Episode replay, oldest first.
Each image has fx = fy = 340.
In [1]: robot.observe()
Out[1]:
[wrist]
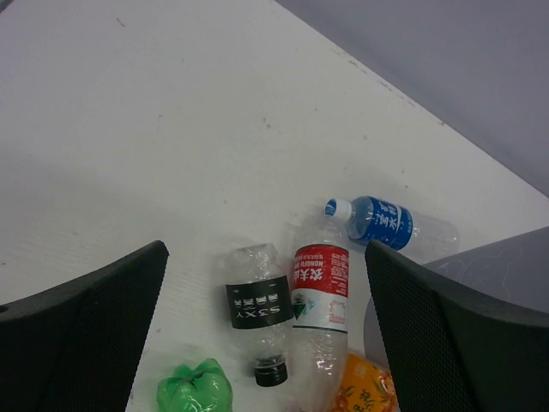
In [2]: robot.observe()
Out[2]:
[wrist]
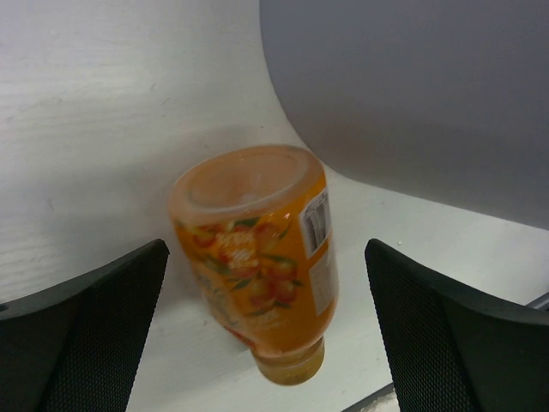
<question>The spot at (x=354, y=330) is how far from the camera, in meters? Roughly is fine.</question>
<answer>0.24</answer>
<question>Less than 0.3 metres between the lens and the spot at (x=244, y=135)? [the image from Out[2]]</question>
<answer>yes</answer>
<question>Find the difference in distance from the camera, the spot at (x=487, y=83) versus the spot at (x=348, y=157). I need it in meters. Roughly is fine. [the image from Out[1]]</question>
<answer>0.11</answer>
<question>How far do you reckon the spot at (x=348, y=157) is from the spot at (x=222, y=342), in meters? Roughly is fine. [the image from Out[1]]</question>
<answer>0.32</answer>
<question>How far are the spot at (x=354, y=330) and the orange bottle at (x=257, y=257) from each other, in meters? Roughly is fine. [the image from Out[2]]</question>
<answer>0.15</answer>
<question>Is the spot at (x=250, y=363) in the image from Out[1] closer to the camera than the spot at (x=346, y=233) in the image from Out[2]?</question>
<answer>no</answer>
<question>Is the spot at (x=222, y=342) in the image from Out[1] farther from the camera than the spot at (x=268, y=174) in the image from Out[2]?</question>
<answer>yes</answer>
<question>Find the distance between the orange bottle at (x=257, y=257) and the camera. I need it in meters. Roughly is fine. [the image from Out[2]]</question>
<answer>0.11</answer>
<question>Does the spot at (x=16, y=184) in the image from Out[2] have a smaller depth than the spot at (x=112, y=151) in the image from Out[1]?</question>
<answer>yes</answer>
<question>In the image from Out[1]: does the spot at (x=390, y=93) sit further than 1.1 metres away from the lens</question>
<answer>no</answer>
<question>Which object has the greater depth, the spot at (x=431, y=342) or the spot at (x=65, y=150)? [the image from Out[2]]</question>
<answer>spot at (x=65, y=150)</answer>
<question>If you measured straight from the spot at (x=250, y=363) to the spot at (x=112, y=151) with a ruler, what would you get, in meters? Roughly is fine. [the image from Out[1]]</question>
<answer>0.26</answer>
